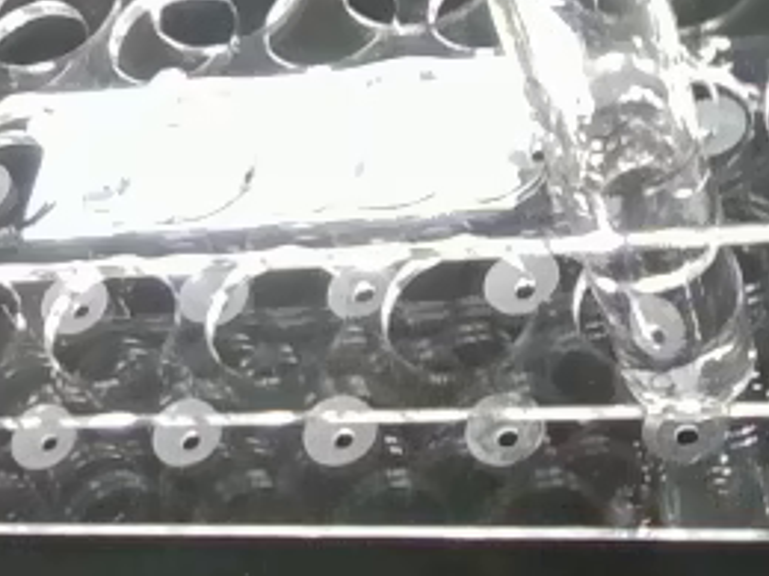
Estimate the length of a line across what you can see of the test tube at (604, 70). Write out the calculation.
Physical size ≈ 1.5 cm
Edge pixels: (529, 95), (678, 46)
Size in the image = √((678 − 529)² + (95 − 46)²) = 157 px
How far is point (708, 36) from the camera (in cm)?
20.2
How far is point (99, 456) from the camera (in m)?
0.276
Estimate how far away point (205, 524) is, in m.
0.264
